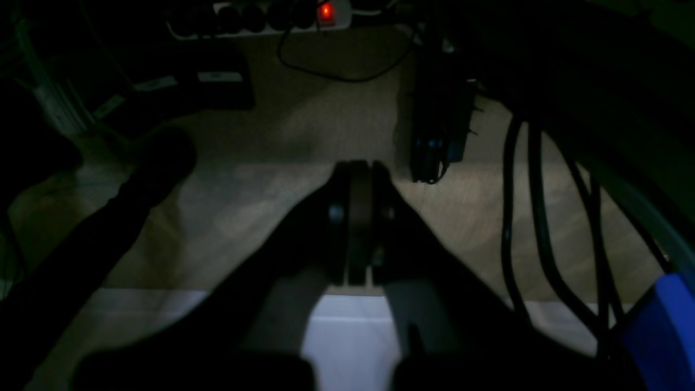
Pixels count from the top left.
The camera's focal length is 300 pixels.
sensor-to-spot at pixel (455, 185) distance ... 702 mm
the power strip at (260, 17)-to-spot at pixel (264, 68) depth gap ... 146 mm
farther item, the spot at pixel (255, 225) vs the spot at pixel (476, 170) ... The spot at pixel (255, 225)
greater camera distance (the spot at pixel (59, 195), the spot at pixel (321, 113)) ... The spot at pixel (59, 195)
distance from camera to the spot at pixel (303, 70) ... 560 mm
